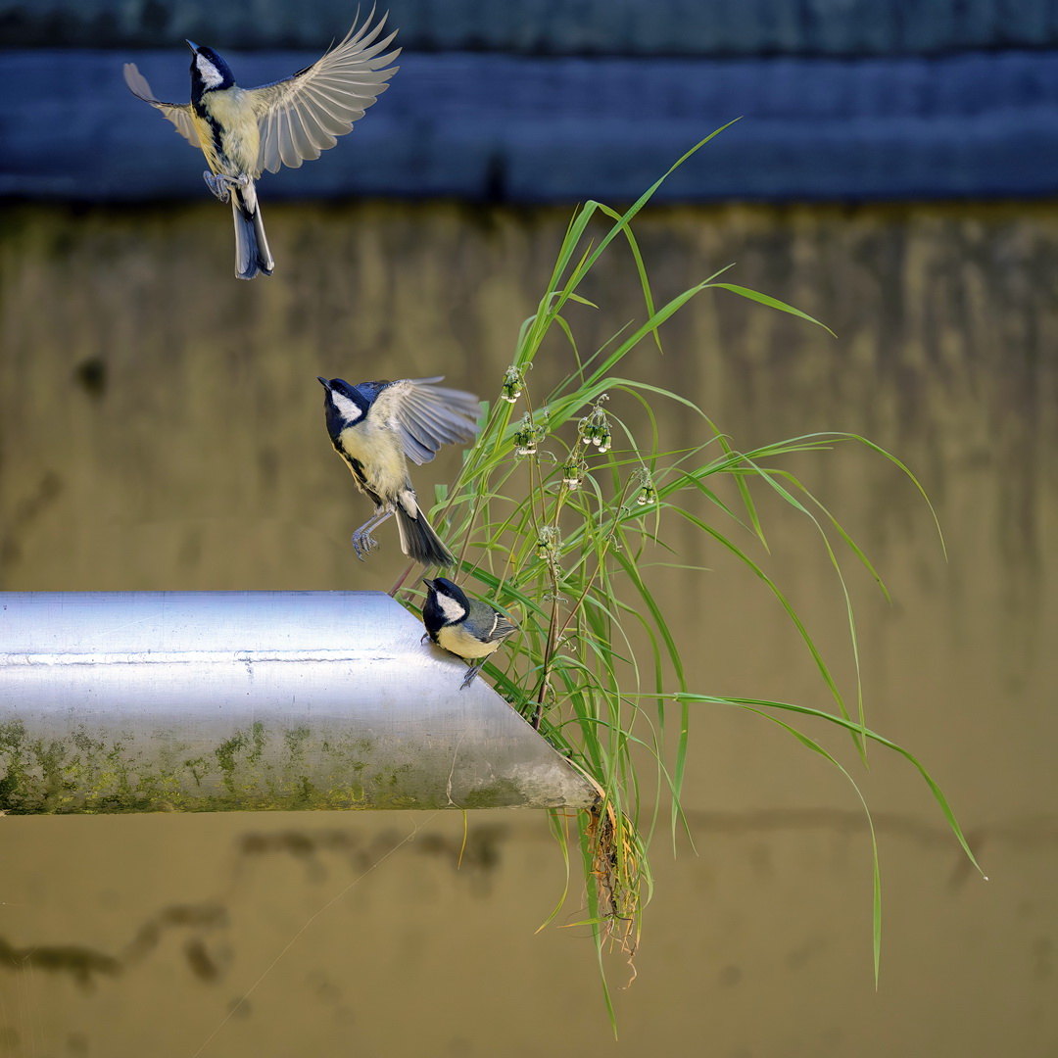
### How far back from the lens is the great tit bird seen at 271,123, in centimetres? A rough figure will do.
86

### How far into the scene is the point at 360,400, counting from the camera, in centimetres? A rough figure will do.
84

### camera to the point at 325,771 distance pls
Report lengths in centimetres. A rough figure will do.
77

